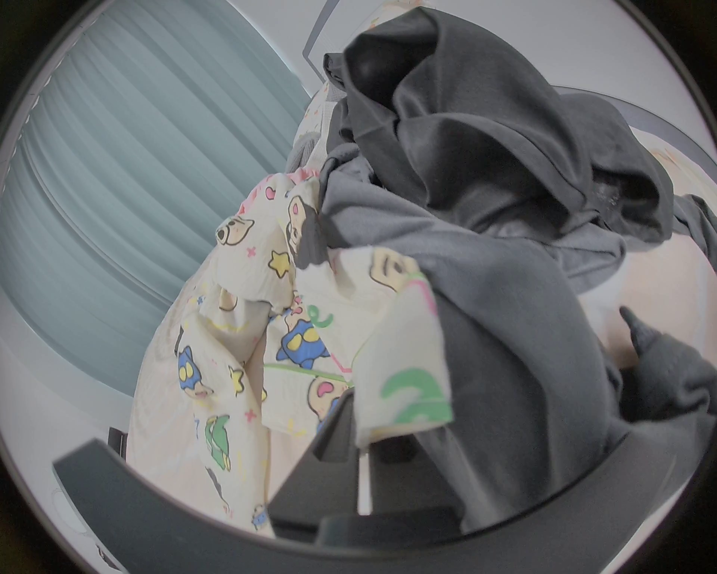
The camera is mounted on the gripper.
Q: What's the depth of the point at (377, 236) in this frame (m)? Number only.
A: 0.101
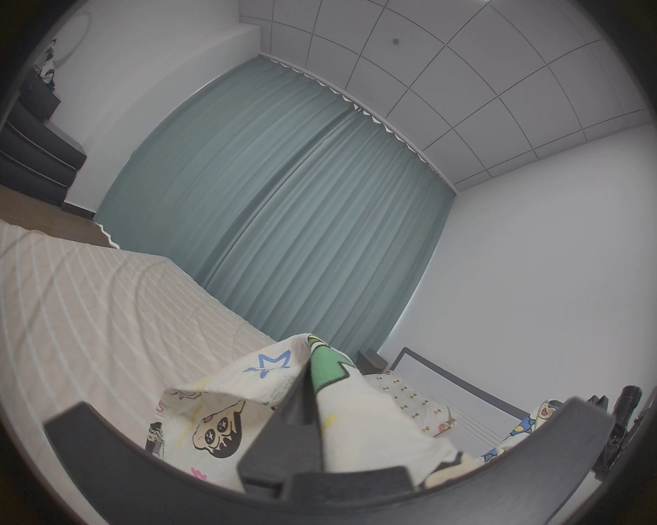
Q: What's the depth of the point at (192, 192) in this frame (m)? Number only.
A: 1.285
